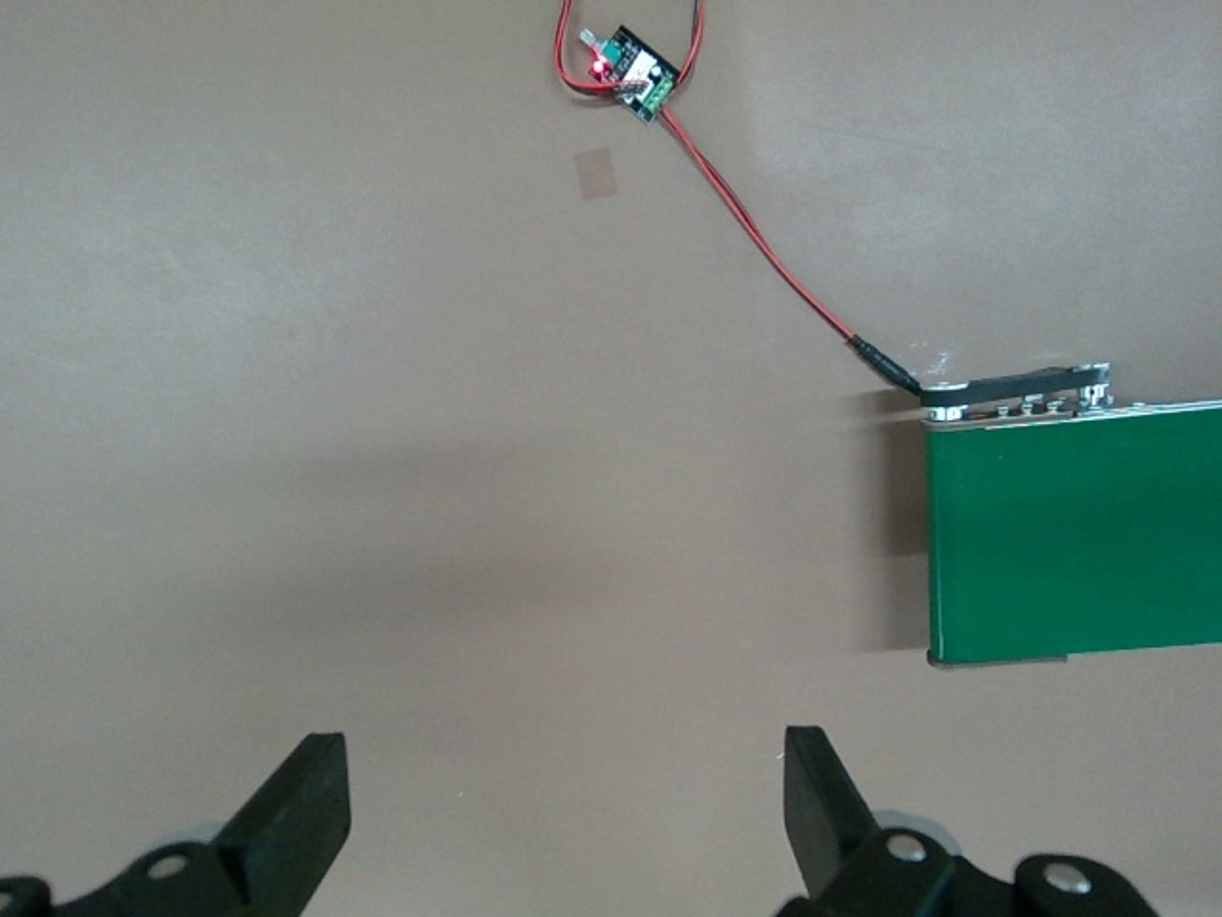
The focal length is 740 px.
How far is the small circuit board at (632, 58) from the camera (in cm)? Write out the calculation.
Real size ~ 2.8 cm
Edge pixels: (613, 80), (645, 45)
Apparent size = sqrt((645 - 613)**2 + (80 - 45)**2) = 47 px
Distance from the camera = focal length * real size / apparent size = 740 * 2.8 / 47 = 44.1 cm
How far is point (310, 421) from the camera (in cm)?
52.3
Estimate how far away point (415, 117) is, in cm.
47.7
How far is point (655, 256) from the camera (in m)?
0.49
